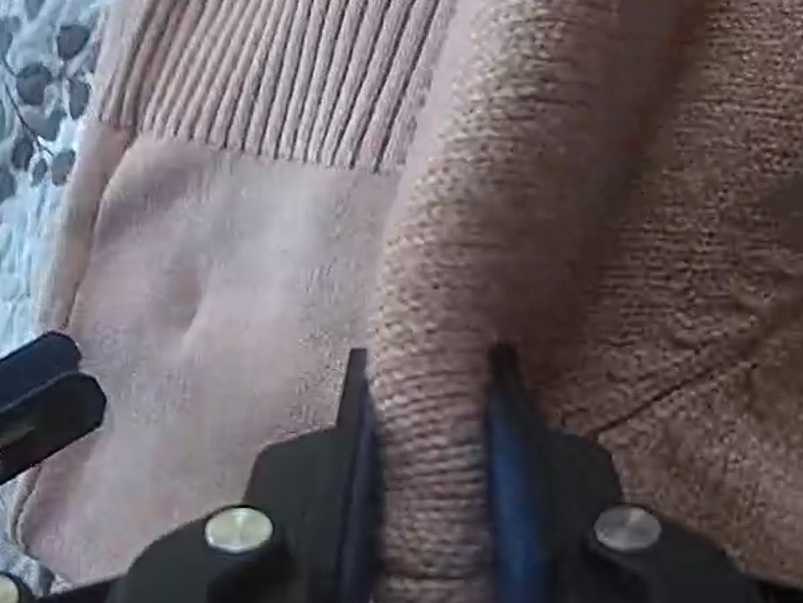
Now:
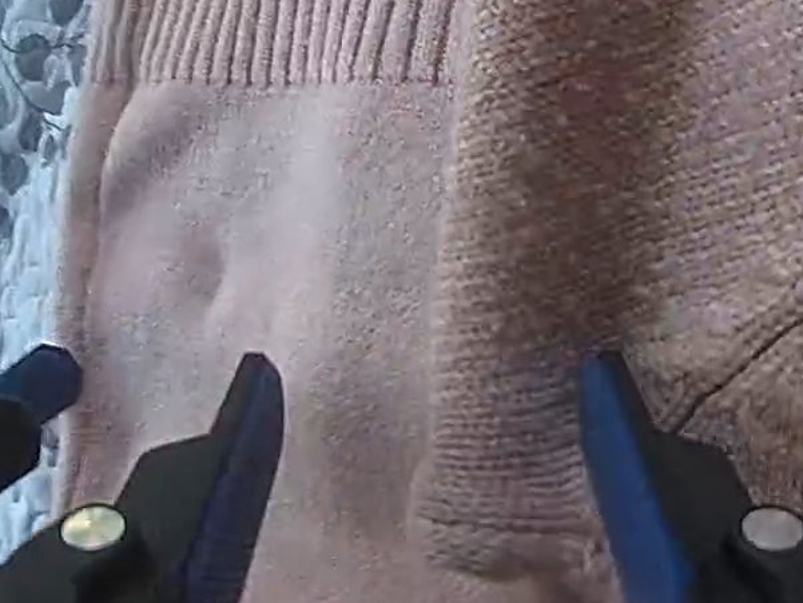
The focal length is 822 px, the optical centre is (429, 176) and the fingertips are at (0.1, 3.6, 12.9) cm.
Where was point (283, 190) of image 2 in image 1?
[263, 244]
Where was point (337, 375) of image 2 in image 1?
[295, 398]
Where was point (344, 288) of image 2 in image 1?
[306, 330]
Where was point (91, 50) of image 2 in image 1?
[98, 92]
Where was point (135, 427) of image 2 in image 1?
[109, 425]
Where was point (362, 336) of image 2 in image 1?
[318, 370]
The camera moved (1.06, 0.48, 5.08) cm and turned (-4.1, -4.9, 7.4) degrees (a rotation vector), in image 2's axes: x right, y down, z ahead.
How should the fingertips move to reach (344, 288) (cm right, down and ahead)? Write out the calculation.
Match in image 1: (306, 330)
Lens distortion: small
Without the rotation = (306, 330) rotated by (4.1, 4.9, -7.4) degrees = (395, 279)
Disparity in x = 395 - 344 = 51 px
Pixels from centre = 395 - 429 = -34 px
Depth = (focal length * move right - pixels from centre * move ahead) / disparity = (822 * 1.06 - (-34) * 5.08) / 51 = (871.32 - (-172.72)) / 51 = 1044.04 / 51 = 20.5 cm
Right of the camera = (x - centre x) * depth / focal length = (344 - 429) * 20.5 / 822 = -2.1 cm
Down from the camera = (y - centre y) * depth / focal length = (288 - 176) * 20.5 / 822 = 2.8 cm
Offset = (right, down, depth) - fingertips = (-2.1, 2.8, 20.5) - (0.1, 3.6, 12.9) = (-2.2, -0.8, 7.6) cm
Would the fingertips close on that exact spot? no
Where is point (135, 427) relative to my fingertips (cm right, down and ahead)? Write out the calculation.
Match in image 1: (109, 425)
Lens distortion: too large to triangulate
Depth ≈ 26.7 cm
Right of the camera ≈ -10.4 cm
Down from the camera ≈ 8.8 cm
Offset = (right, down, depth) - fingertips = (-10.4, 8.8, 26.7) - (0.1, 3.6, 12.9) = (-10.5, 5.2, 13.8) cm
Would the fingertips close on that exact spot? no
